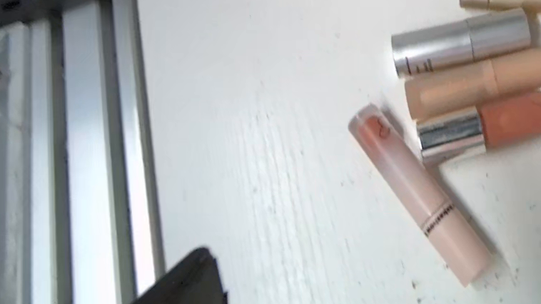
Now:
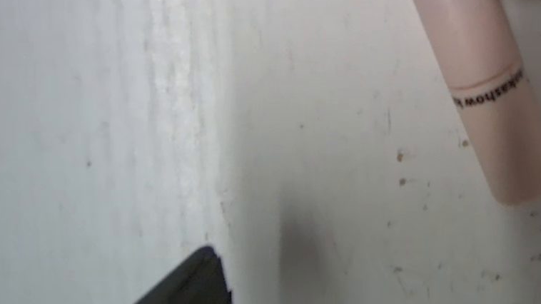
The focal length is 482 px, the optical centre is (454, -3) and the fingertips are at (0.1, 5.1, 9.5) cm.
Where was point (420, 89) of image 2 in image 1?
[414, 240]
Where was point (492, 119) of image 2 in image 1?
[441, 235]
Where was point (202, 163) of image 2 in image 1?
out of view
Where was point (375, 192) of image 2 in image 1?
out of view
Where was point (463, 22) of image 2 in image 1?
[415, 190]
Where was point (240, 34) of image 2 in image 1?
[322, 242]
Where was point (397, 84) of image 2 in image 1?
[402, 242]
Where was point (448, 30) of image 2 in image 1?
[408, 196]
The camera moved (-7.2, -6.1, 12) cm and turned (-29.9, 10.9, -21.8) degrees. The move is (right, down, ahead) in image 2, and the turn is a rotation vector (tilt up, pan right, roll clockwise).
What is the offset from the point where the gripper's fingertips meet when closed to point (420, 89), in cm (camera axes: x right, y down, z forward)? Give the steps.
In image 1: (414, 240)
Lens distortion: small, but non-square pixels can throw off triangulation
Depth ~ 12.5 cm
Right of the camera ~ -0.9 cm
Down from the camera ~ 2.2 cm
Offset = (right, down, depth) - fingertips = (-0.9, 2.2, 12.5) - (0.1, 5.1, 9.5) = (-1.0, -2.9, 3.0) cm
Would closing now pinch that exact spot? no
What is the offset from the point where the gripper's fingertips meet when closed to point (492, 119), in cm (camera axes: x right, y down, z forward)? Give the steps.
In image 1: (441, 235)
Lens distortion: small, but non-square pixels can throw off triangulation
Depth ~ 11.1 cm
Right of the camera ~ 0.9 cm
Down from the camera ~ 2.6 cm
Offset = (right, down, depth) - fingertips = (0.9, 2.6, 11.1) - (0.1, 5.1, 9.5) = (0.8, -2.5, 1.6) cm
Would closing now pinch that exact spot? no
